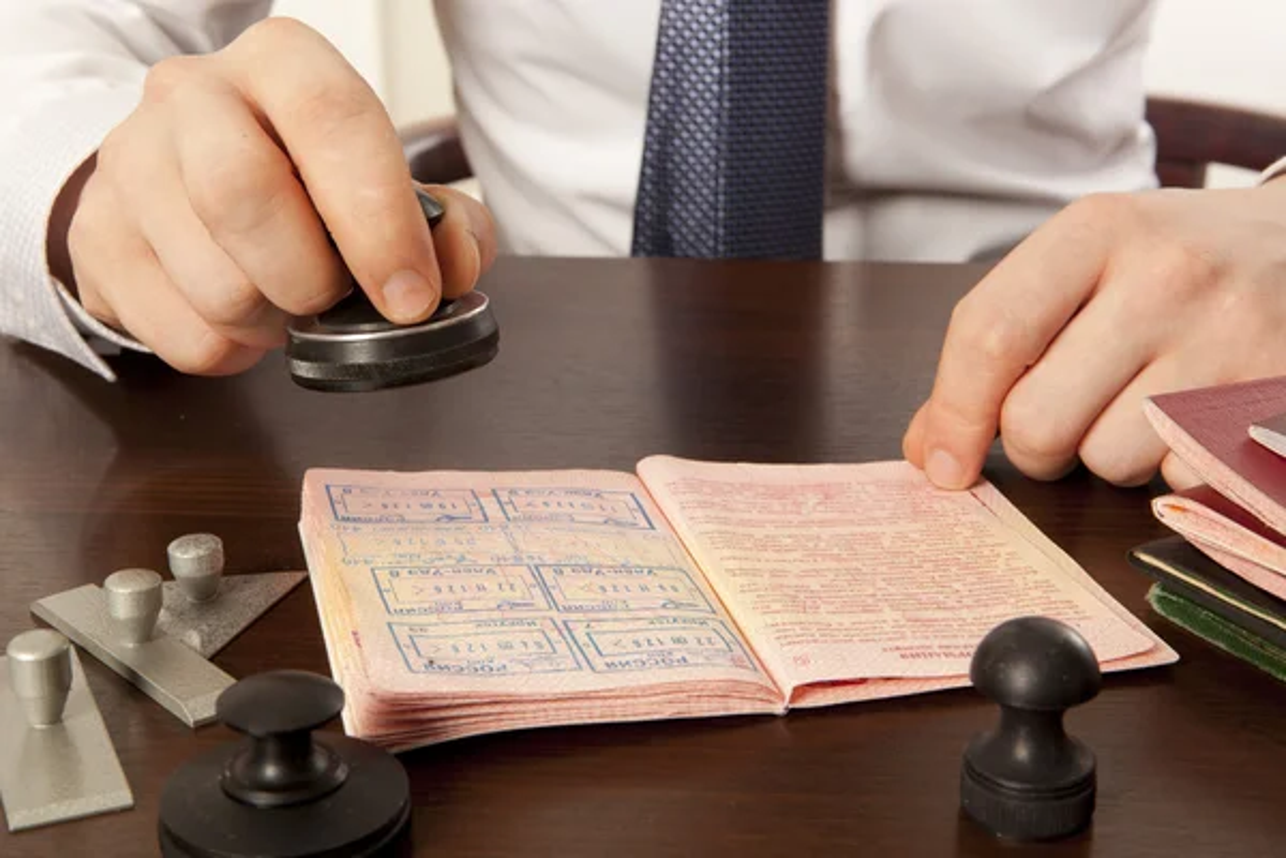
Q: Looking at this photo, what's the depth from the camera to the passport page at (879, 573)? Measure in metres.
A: Its depth is about 0.552 m.
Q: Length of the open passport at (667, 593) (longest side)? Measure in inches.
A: 6.8 in.
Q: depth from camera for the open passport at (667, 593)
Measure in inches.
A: Close to 21.1 in.
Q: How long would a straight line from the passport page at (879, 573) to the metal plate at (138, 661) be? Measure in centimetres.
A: The distance is about 16.0 cm.
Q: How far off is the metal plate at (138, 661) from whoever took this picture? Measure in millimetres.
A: Roughly 507 mm.
